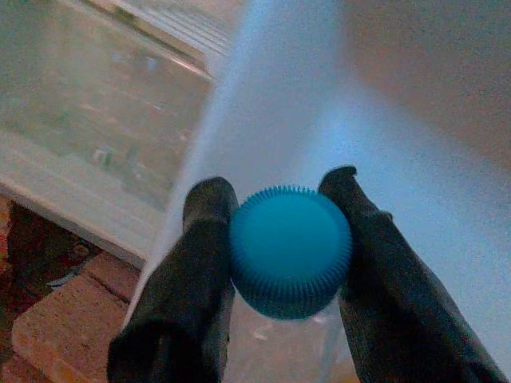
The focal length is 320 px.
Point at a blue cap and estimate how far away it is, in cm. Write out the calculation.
Location: (290, 233)
Opposite edges: (290, 187), (290, 318)
Span in pixels = 318 - 187 = 131 px
Actual span ≈ 3.0 cm
Distance from the camera = focal length × actual span / span in pixels = 320 × 3.0 / 131 = 7.3 cm
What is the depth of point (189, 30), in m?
0.338
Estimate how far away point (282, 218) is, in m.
0.076
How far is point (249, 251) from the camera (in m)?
0.072
